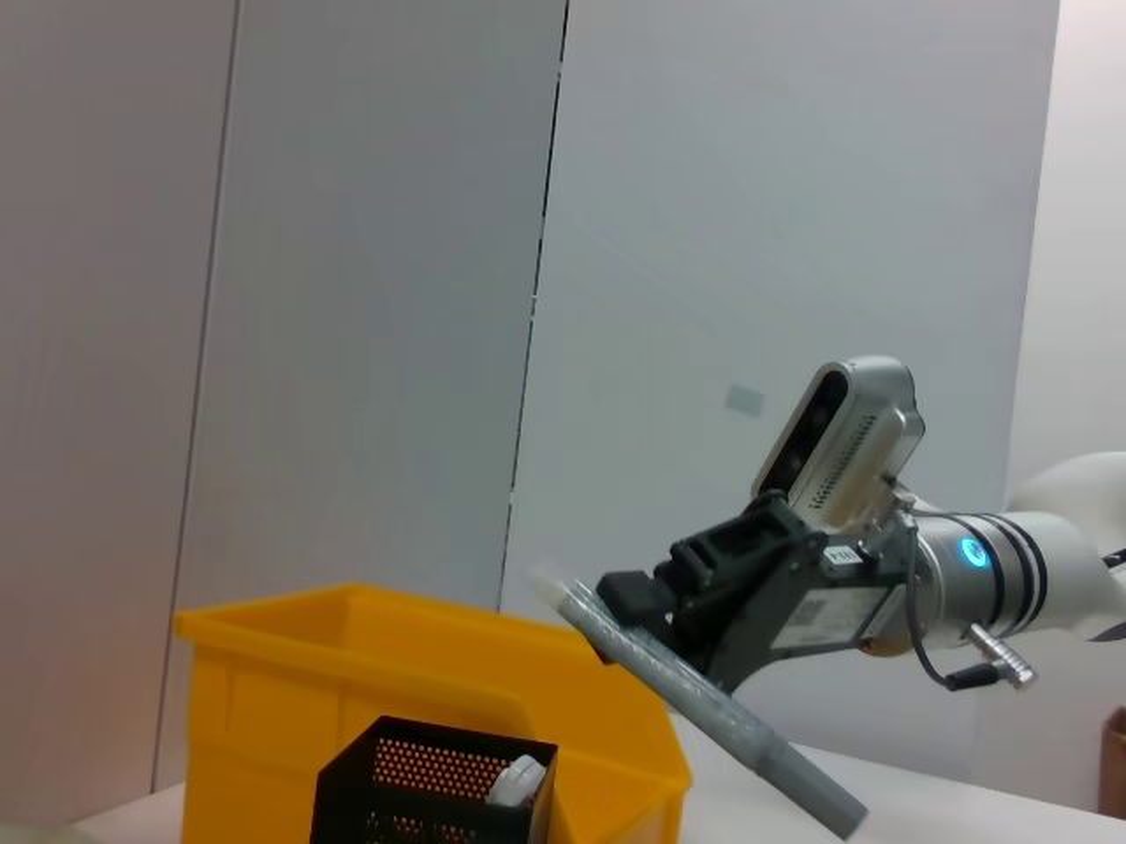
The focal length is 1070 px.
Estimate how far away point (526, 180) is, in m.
0.94
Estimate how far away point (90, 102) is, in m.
0.51
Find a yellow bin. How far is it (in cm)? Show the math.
Pixel: (294, 672)
Edges: (190, 714), (665, 714)
Size in the image = 665 - 190 = 475 px
Real size ≈ 22.8 cm
Distance from the camera = focal length * real size / size in the image = 1070 * 22.8 / 475 = 51.4 cm
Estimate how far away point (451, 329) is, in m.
0.84
